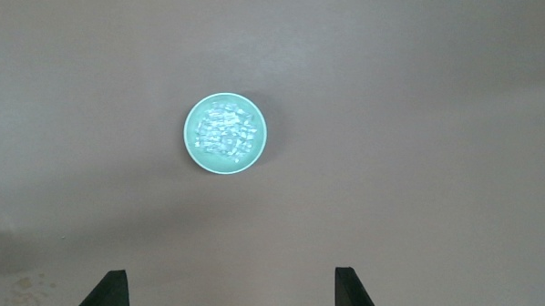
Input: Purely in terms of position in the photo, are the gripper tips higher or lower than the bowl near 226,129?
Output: lower
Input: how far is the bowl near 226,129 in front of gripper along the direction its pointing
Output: 44.2cm
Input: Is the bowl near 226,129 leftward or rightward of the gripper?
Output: left
